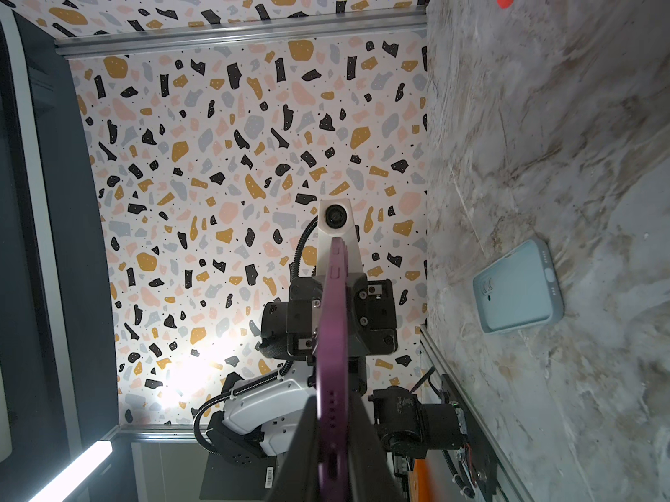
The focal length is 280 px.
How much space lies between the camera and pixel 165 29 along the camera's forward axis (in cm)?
70.2

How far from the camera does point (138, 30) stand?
0.703m

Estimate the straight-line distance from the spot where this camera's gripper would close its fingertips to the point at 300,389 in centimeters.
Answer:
32.3

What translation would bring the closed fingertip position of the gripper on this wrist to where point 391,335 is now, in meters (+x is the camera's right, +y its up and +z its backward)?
(0.051, -0.021, -0.155)

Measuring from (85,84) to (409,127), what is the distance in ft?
2.915

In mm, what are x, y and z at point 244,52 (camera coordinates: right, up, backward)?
(-235, 482, -728)

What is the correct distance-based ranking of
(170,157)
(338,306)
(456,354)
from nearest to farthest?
(338,306) → (456,354) → (170,157)

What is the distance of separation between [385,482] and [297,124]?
78.2 cm

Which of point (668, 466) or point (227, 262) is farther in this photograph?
point (227, 262)

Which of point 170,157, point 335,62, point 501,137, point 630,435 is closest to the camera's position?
point 630,435

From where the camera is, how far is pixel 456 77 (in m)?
0.467

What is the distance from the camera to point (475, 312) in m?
0.424

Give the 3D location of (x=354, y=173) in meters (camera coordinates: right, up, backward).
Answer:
(0.051, 0.193, -0.750)

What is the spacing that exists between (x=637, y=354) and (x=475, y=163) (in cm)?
28.8

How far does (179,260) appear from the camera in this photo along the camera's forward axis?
0.826 meters

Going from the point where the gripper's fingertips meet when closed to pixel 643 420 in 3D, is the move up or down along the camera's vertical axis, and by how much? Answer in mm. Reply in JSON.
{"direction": "down", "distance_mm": 50}

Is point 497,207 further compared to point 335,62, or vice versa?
point 335,62

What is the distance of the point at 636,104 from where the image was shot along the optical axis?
0.176 meters

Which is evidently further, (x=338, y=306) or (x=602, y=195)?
(x=602, y=195)

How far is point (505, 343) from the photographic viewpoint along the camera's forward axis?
0.342m

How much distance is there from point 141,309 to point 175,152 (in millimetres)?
450

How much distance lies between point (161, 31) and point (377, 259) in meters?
0.778

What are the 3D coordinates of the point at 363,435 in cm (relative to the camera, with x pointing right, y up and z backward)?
(0.7, -4.5, -7.4)

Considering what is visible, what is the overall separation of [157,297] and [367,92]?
0.810 m

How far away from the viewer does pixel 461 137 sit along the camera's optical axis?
454mm

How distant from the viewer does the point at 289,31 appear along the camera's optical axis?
0.694m

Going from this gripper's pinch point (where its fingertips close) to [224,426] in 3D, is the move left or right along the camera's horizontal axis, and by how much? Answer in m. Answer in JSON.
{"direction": "left", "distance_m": 0.171}
